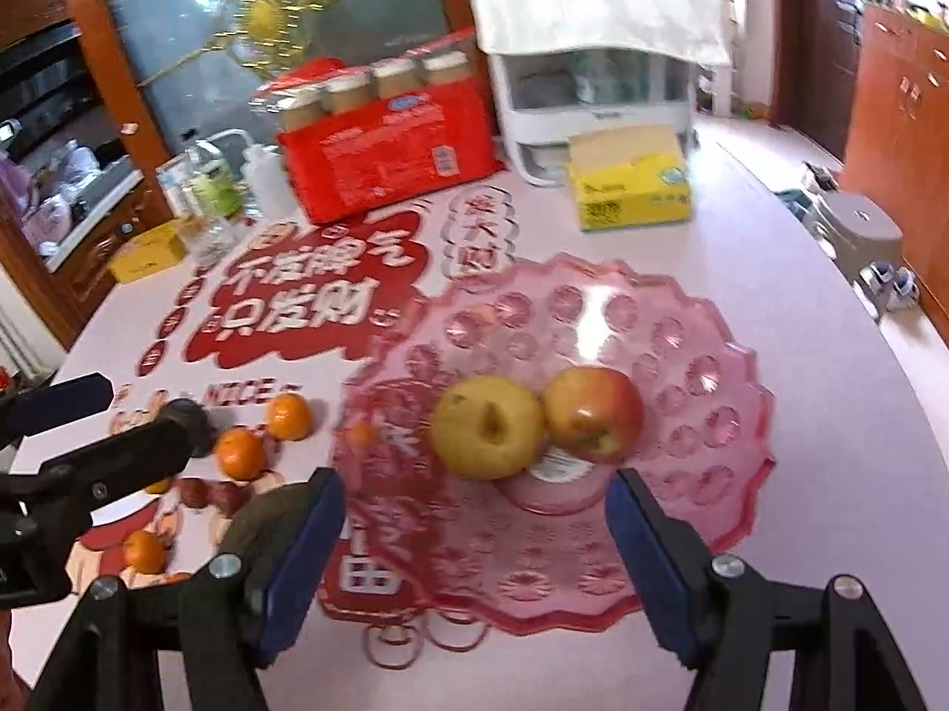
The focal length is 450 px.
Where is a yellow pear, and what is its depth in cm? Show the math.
Location: (489, 426)
Edge pixels: (431, 411), (542, 446)
Size in pixels = sqrt((542 - 431)^2 + (446 - 411)^2) = 116 px
Physical size: about 7.4 cm
Depth = focal length * physical size / size in pixels = 450 * 7.4 / 116 = 28.7 cm
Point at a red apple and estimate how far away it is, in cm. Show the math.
Location: (594, 413)
Edge pixels: (544, 414), (643, 414)
Size in pixels = 643 - 544 = 99 px
Physical size: about 6.2 cm
Depth = focal length * physical size / size in pixels = 450 * 6.2 / 99 = 28.2 cm
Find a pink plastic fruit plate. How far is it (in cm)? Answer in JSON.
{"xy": [711, 364], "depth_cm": 27.9}
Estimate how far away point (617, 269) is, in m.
0.335
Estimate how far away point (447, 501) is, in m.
0.281
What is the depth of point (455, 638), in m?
0.239
